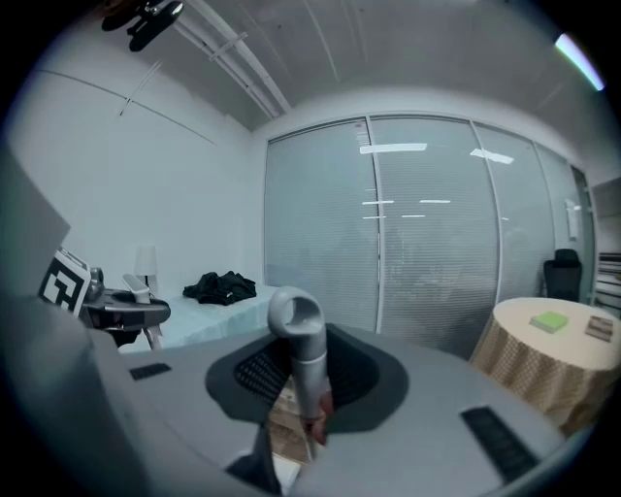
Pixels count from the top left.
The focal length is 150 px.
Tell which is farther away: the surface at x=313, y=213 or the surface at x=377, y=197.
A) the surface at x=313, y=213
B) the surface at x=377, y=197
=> A) the surface at x=313, y=213
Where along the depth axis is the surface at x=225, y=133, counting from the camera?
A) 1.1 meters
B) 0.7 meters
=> A) 1.1 meters
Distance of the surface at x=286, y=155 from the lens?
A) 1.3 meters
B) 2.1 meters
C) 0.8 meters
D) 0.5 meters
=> A) 1.3 meters
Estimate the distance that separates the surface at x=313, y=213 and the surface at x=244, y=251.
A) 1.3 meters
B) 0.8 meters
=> B) 0.8 meters
